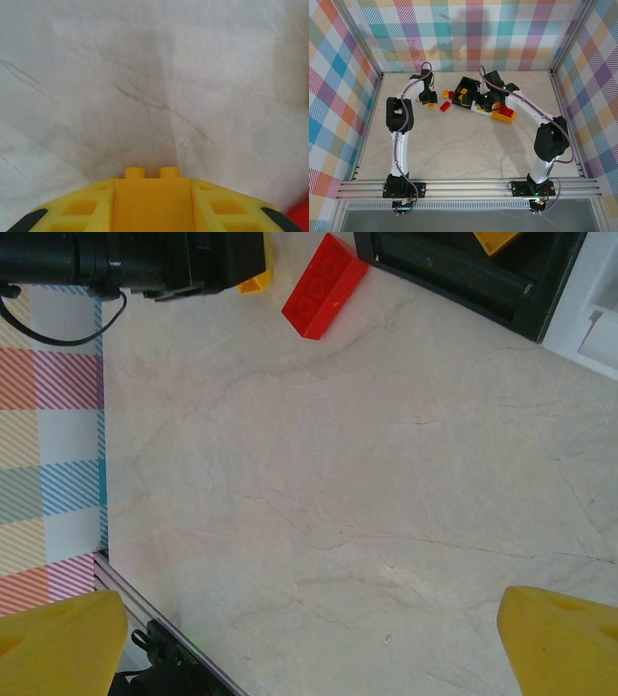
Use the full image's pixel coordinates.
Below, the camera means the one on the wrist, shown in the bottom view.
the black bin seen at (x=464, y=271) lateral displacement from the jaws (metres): 0.077 to the right
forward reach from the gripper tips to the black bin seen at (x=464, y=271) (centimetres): 14.1
